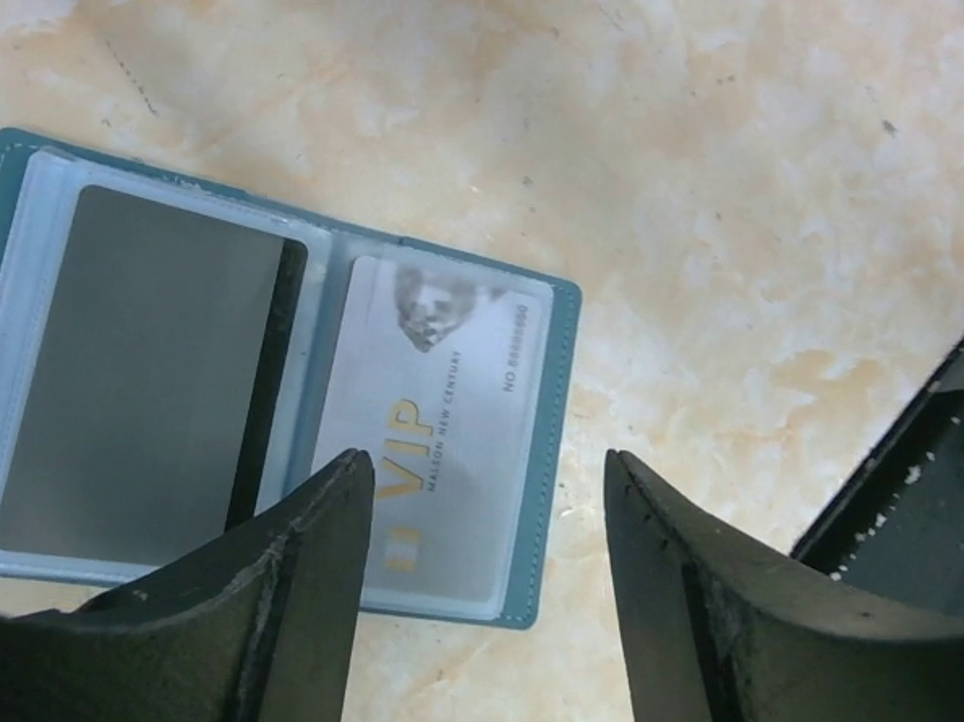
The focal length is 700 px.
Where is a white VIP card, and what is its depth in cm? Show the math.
Position in the image: (438, 361)
Opposite edges: (397, 610), (453, 260)
Size in the image = √((453 − 397)² + (610 − 260)²) = 354 px
Real size ≈ 9.5 cm
Distance from the camera = focal length × real size ÷ size in the image = 700 × 9.5 ÷ 354 = 18.8 cm
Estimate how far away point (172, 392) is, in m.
0.167
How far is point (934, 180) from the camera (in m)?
0.279
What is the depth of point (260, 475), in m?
0.174
